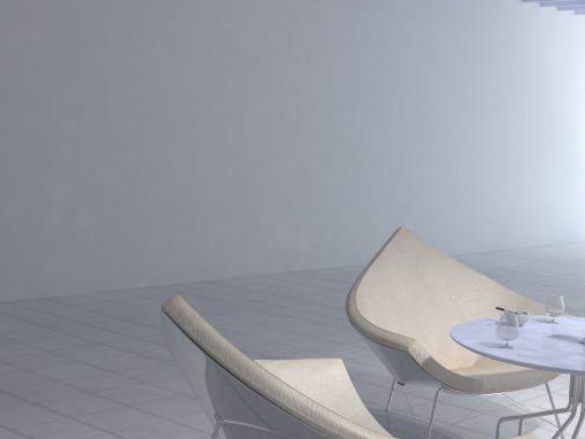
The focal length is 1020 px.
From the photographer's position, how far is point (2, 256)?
6.23 m

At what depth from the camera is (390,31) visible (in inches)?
338

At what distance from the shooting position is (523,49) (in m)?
10.1

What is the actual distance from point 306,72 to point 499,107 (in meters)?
2.73

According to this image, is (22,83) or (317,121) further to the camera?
(317,121)

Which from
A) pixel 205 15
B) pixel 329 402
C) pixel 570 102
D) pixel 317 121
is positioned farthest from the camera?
pixel 570 102

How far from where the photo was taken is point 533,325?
3.22m

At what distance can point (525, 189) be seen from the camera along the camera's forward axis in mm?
10354

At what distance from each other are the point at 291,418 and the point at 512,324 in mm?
990

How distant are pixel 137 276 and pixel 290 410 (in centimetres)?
499

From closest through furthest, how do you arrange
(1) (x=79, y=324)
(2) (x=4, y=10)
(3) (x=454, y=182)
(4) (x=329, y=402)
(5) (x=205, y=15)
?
(4) (x=329, y=402) < (1) (x=79, y=324) < (2) (x=4, y=10) < (5) (x=205, y=15) < (3) (x=454, y=182)

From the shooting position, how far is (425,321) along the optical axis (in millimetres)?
3883

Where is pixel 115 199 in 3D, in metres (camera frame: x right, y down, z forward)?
(-1.15, -0.13, 6.76)

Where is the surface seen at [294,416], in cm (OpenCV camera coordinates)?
(1, 40, 207)

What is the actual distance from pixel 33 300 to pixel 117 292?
596 millimetres

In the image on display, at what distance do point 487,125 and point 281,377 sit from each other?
24.0ft

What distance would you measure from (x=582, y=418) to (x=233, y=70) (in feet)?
16.1

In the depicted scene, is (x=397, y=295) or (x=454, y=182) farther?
(x=454, y=182)

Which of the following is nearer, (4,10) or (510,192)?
(4,10)

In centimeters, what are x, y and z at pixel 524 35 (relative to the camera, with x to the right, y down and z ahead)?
(231, -184, 1007)

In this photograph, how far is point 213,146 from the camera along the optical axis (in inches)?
288

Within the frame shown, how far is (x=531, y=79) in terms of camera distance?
33.6 feet

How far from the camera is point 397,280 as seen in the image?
12.8 ft
